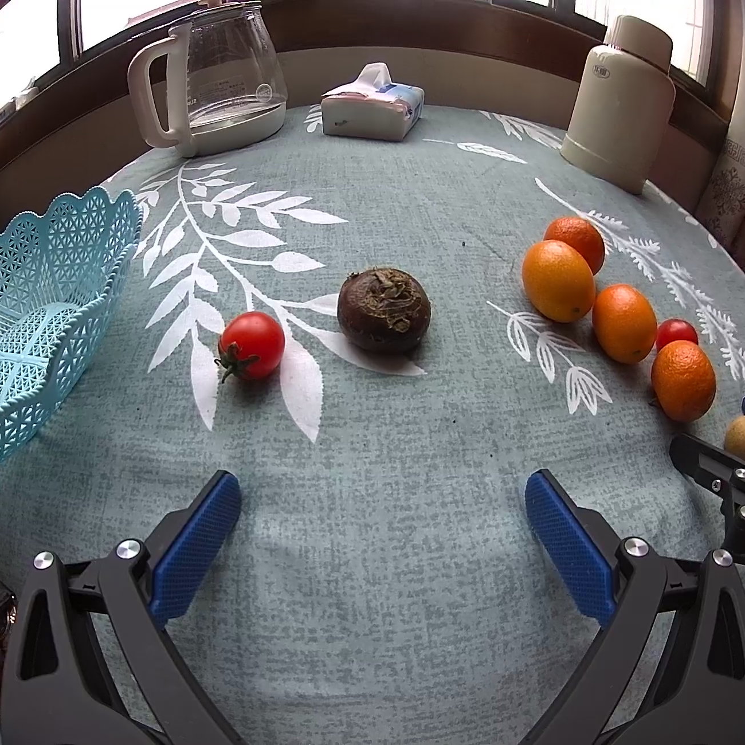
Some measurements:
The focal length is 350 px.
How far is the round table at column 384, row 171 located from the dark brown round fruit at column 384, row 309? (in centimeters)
17.7 cm

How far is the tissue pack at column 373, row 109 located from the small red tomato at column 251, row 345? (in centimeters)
30.8 cm

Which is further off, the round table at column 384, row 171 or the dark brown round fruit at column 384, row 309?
The round table

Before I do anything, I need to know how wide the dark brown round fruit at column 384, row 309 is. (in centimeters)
3.9 cm

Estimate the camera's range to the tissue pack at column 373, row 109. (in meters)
0.284 m

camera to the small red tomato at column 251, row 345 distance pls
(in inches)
4.9 in

